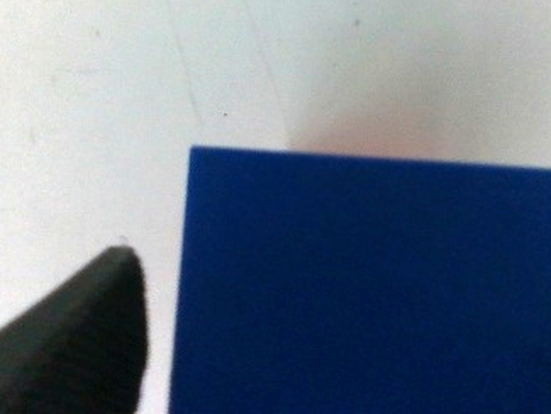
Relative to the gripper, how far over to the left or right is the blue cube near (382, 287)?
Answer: 0.3 cm to the right.
